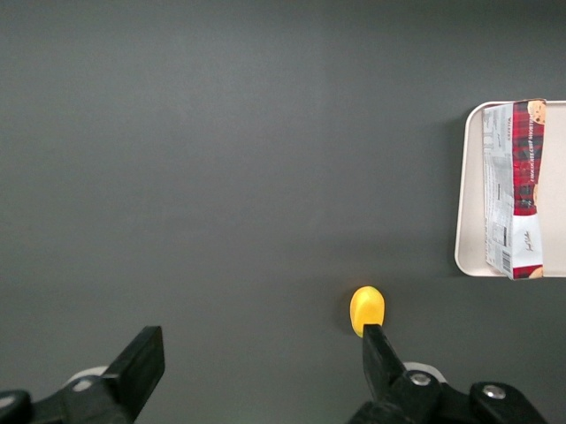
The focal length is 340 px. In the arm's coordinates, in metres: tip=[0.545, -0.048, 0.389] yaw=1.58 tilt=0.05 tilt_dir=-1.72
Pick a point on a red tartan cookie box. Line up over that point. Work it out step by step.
Red tartan cookie box: pixel (514, 125)
Spot straight below the gripper: (289, 211)
Error right in the picture ~ 0.292 m
Error up in the picture ~ 0.119 m
Picture right, in the arm's axes = (cos(yaw), sin(yaw)) = (cos(1.58), sin(1.58)) = (-0.009, 1.000)
Picture up, in the arm's axes = (-sin(yaw), cos(yaw)) = (-1.000, -0.009)
Move = error right * picture right + error up * picture up = 0.292 * (-0.009, 1.000) + 0.119 * (-1.000, -0.009) = (-0.122, 0.291) m
New position = tip + move = (0.545, -0.048) + (-0.122, 0.291) = (0.423, 0.243) m
Distance to move = sqrt((-0.122)**2 + 0.291**2) = 0.316 m
Lined up to begin with (within 0.02 m)? 0.316 >= 0.02, so no
